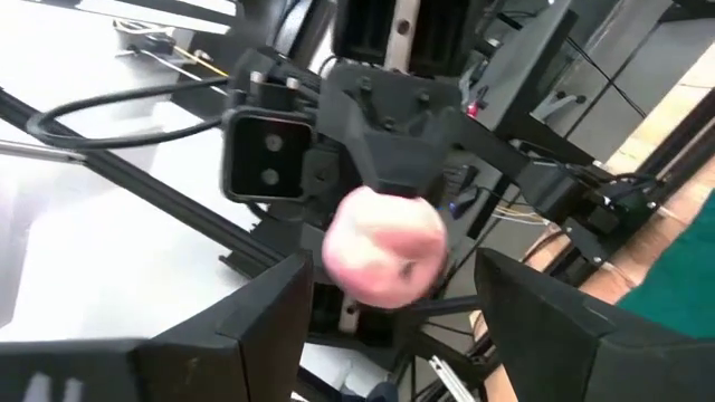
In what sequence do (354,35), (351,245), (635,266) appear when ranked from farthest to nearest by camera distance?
(635,266) > (354,35) > (351,245)

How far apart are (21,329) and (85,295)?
39.0 cm

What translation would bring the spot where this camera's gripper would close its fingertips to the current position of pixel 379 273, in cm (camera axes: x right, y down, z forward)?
(-0.7, -0.1, -2.1)

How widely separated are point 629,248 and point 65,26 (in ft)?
9.87

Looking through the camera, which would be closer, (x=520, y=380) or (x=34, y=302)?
(x=520, y=380)

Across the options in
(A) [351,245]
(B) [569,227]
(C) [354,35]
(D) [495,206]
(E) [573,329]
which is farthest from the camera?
(D) [495,206]

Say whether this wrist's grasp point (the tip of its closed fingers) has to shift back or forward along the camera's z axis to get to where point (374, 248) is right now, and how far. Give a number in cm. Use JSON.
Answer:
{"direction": "back", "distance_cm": 2.0}

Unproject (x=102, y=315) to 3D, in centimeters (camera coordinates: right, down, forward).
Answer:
(-189.8, 82.5, 259.6)

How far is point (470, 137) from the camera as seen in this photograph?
564 mm

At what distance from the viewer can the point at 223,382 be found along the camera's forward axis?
0.05 m

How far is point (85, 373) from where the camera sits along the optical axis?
3.6 cm

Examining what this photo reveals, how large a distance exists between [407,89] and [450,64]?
4.3 cm

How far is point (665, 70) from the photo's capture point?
6.677ft

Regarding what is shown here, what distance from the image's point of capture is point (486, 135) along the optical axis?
0.56 metres

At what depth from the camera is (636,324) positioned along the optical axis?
6.1 cm

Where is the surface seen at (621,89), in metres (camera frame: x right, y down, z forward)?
(1.668, -0.724, 2.325)

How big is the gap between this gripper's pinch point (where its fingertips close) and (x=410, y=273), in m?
0.02

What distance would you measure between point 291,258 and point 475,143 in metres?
0.52

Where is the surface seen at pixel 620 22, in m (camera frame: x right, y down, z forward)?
(2.005, -1.399, 2.805)

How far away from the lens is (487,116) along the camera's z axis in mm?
1074

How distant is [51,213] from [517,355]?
11.040ft

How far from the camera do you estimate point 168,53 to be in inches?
113.91

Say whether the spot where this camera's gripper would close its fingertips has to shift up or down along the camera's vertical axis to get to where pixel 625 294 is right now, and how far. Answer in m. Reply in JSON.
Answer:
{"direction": "down", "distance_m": 0.107}

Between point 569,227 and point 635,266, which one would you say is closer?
point 635,266

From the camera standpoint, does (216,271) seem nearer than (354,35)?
No

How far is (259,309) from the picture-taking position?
0.07 metres

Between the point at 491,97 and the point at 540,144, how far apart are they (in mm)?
241
